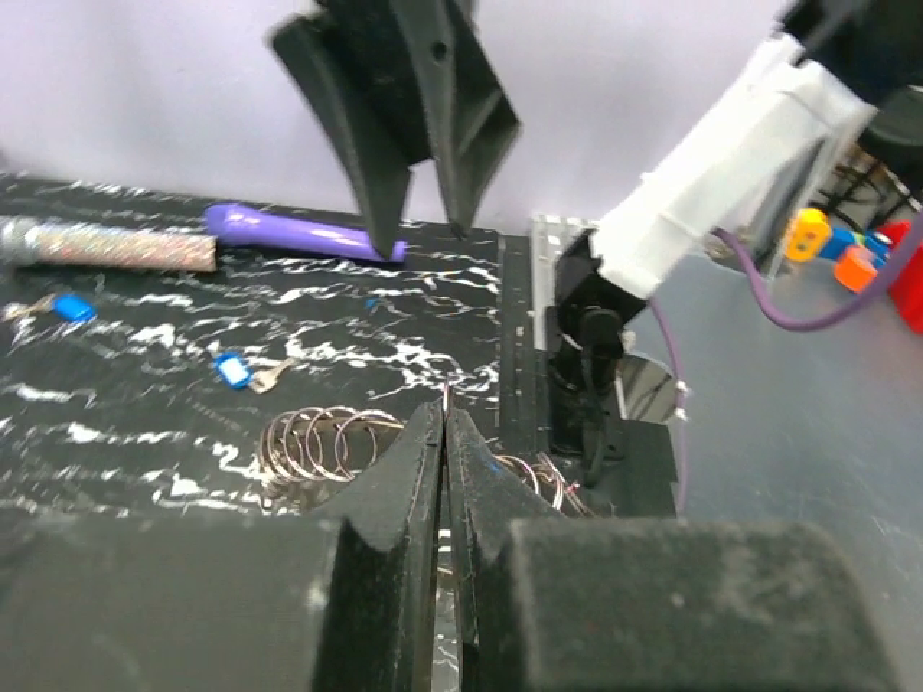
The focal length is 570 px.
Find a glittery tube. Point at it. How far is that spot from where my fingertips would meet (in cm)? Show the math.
Where the fingertips would meet: pixel (443, 419), depth ≈ 14.9 cm
Glittery tube: pixel (31, 241), depth ≈ 59.7 cm
Ahead = object depth - fingertip depth = 59.7 - 14.9 = 44.8 cm
Right of the fingertips ≈ -44.7 cm
Down from the fingertips ≈ -13.5 cm
Total distance = √(ahead² + right² + down²) = √(44.8² + (-44.7)² + (-13.5)²) = 64.7 cm
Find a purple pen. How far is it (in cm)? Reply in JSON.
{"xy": [235, 224], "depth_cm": 64.6}
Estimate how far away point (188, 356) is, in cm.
55.0
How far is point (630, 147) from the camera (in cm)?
69.8
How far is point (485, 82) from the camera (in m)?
0.279
